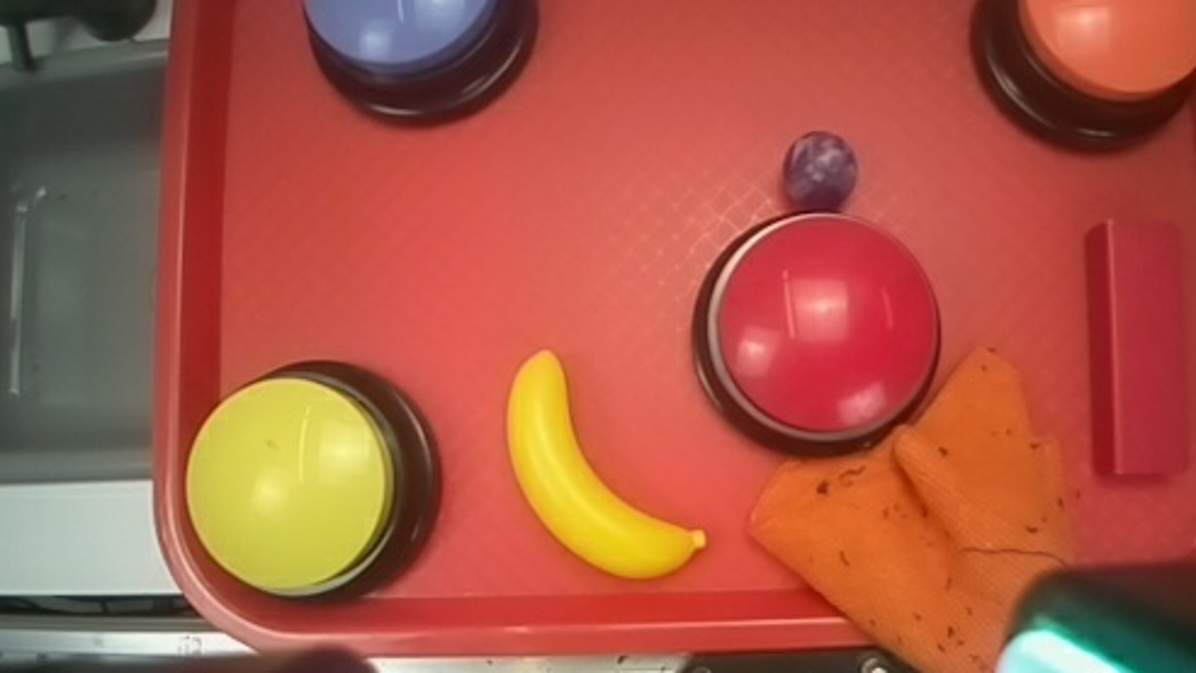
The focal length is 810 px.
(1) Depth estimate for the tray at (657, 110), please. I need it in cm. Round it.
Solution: 30 cm.
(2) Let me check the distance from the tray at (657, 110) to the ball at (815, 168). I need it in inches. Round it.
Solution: I'd say 3 in.
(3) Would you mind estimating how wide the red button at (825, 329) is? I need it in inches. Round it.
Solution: Best guess: 3 in.
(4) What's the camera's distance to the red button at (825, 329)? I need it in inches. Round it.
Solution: Somewhere near 10 in.
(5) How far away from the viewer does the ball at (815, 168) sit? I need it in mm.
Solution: The depth is 271 mm.
